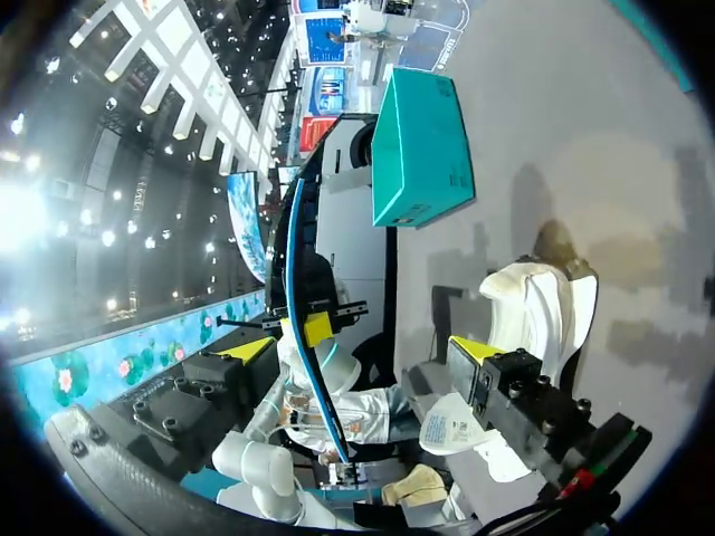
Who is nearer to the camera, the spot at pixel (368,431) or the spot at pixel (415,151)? The spot at pixel (415,151)
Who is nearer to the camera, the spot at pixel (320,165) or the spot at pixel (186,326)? The spot at pixel (320,165)
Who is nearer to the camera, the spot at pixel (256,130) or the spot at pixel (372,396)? The spot at pixel (372,396)
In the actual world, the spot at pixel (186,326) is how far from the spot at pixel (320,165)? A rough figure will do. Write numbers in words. Five hundred twenty-four centimetres
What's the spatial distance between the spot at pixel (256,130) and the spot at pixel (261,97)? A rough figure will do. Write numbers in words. One hundred eighteen centimetres
